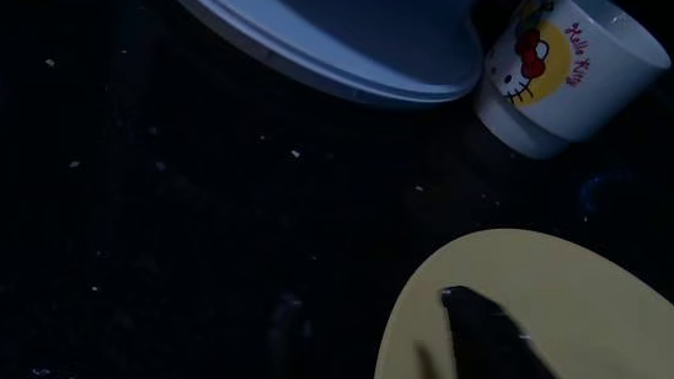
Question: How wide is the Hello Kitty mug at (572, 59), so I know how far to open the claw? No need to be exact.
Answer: My estimate is 10cm.

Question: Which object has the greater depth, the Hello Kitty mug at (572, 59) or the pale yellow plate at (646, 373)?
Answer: The Hello Kitty mug is further away.

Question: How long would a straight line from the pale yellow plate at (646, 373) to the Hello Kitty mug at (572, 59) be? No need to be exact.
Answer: Around 16cm, point to point.

